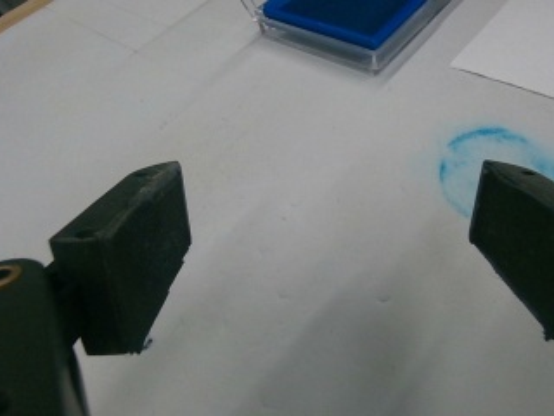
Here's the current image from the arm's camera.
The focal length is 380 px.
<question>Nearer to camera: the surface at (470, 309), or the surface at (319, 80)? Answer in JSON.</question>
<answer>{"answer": "surface at (470, 309)"}</answer>
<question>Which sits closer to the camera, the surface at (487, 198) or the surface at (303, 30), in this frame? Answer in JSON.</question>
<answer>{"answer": "surface at (487, 198)"}</answer>
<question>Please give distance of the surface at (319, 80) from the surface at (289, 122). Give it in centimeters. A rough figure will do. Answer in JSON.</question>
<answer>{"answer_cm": 3}</answer>
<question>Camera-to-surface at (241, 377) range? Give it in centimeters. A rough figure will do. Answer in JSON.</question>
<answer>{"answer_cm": 13}</answer>
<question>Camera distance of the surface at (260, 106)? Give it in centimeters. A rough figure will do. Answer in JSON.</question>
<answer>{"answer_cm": 20}</answer>
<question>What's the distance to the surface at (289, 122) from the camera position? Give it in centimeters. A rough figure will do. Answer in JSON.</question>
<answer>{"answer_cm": 19}</answer>
